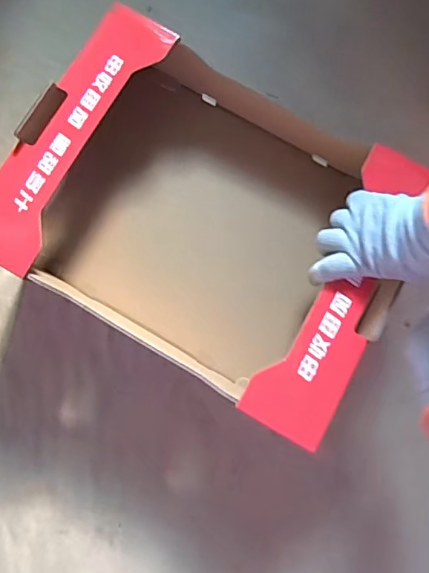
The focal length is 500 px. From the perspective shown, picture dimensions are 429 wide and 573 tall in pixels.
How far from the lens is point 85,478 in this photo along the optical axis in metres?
0.67

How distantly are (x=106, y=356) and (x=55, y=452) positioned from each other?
0.431ft

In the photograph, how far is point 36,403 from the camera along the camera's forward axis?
0.67 metres

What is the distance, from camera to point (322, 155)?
1.897 feet

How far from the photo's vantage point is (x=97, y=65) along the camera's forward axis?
1.601 feet

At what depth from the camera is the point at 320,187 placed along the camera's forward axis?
58.4 centimetres

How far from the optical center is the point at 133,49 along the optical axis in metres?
0.49

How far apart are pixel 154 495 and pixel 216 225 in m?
0.35

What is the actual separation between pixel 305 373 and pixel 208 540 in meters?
0.31

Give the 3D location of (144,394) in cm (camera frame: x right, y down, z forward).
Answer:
(-9.1, 13.7, 67.4)

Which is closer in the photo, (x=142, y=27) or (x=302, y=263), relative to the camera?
(x=142, y=27)

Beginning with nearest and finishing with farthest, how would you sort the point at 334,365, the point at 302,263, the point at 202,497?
the point at 334,365 → the point at 302,263 → the point at 202,497

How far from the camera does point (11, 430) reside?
2.186 feet

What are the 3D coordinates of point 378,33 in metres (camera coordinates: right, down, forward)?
(0.260, -0.402, 0.739)

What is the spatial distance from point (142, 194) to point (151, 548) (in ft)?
1.44

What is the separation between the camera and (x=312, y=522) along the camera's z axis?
659mm

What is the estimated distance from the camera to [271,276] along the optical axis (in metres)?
0.57

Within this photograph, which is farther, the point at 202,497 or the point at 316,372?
the point at 202,497

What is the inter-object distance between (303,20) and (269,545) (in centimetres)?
73.5

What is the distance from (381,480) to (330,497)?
70mm

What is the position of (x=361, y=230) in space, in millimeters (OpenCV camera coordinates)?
(138, -54, 463)

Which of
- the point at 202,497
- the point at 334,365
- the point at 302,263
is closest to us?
the point at 334,365

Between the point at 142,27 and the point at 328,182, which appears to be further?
the point at 328,182
